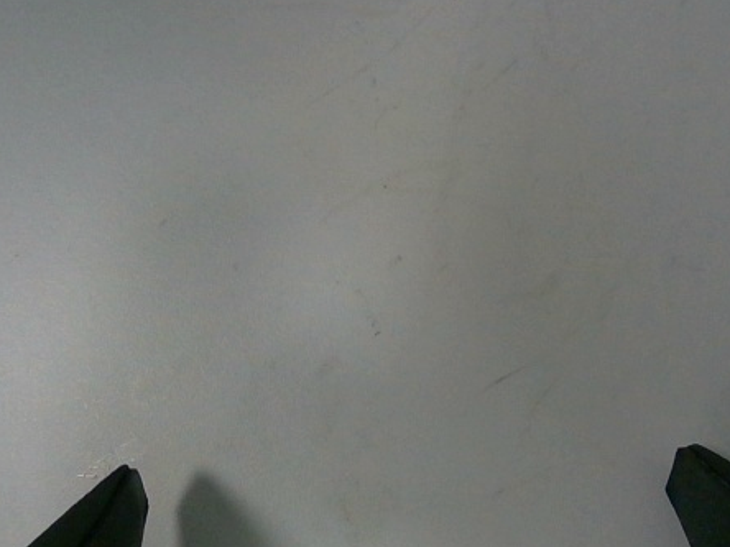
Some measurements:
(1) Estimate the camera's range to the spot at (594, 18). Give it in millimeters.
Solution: 125 mm.
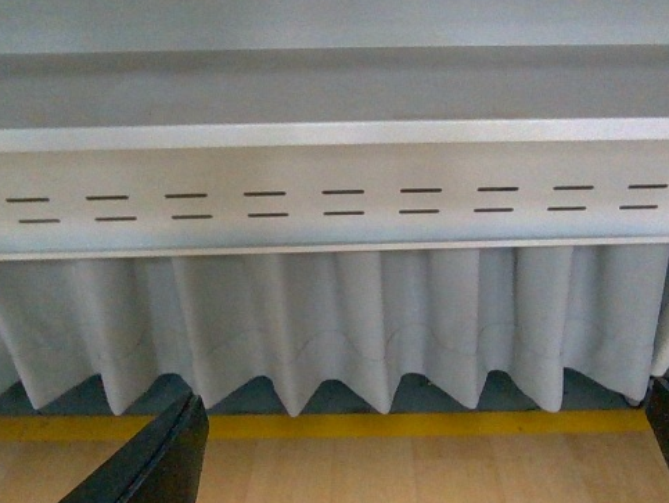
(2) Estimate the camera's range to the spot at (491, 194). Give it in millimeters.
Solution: 615 mm.
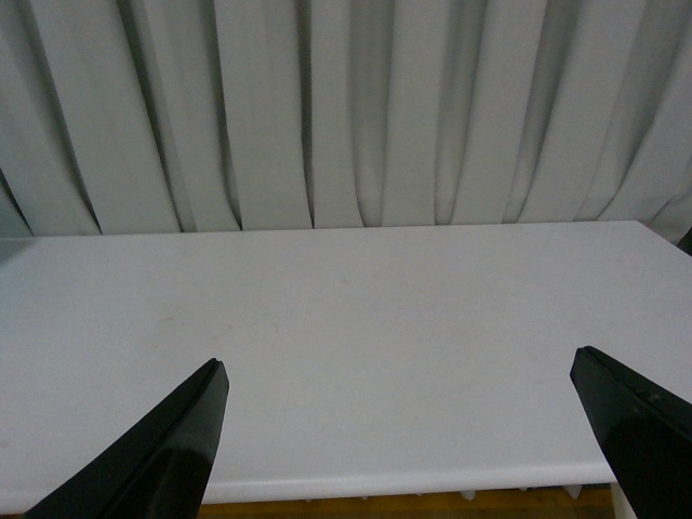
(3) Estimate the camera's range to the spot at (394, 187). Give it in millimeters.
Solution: 640 mm.
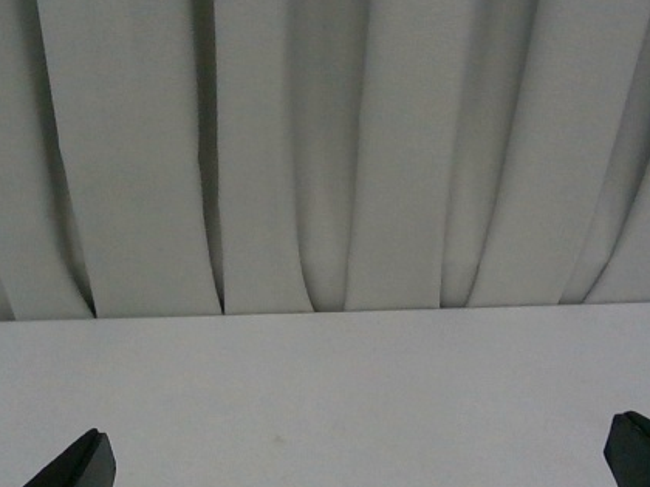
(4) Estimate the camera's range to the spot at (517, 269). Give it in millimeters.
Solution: 607 mm.
